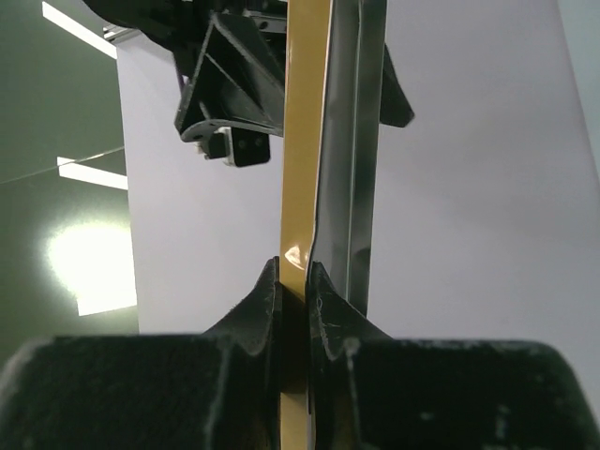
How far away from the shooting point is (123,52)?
0.897 m

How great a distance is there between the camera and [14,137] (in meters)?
1.163

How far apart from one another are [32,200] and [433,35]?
1198mm

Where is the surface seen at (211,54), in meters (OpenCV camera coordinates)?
(-0.054, -0.102, 0.214)

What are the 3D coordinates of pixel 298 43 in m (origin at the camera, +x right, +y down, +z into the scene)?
(-0.001, -0.053, 0.105)

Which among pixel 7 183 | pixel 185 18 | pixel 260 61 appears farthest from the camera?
pixel 7 183

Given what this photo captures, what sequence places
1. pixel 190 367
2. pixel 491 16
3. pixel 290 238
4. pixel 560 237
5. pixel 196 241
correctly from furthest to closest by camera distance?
1. pixel 196 241
2. pixel 491 16
3. pixel 560 237
4. pixel 290 238
5. pixel 190 367

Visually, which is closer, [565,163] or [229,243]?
[565,163]

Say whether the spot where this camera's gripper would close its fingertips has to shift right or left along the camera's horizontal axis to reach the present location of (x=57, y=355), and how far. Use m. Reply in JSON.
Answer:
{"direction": "left", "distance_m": 0.021}

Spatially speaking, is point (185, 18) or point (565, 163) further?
point (565, 163)

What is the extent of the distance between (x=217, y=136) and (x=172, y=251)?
1.839 feet

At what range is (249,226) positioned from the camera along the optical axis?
2.490 ft

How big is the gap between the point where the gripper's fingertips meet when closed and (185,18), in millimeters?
233

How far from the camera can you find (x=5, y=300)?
1.133 m

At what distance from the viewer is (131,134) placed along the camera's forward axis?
2.901 feet

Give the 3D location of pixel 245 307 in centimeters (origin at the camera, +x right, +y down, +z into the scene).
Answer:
(-1.5, 2.1, 9.7)

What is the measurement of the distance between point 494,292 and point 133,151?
83.4cm

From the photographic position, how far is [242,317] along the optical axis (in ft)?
0.296

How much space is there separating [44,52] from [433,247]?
128.2 centimetres

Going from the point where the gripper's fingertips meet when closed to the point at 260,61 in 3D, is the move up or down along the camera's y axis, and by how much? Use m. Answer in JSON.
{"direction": "up", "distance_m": 0.108}

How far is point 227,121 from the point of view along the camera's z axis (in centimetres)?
23.9

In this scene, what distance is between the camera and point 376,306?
0.674 meters

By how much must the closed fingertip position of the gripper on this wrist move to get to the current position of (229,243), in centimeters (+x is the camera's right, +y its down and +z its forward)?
(-15.4, 1.5, 62.4)

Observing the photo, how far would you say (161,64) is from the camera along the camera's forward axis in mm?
852

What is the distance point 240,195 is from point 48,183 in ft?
2.363

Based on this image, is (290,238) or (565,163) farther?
(565,163)

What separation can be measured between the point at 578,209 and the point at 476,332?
26.0cm
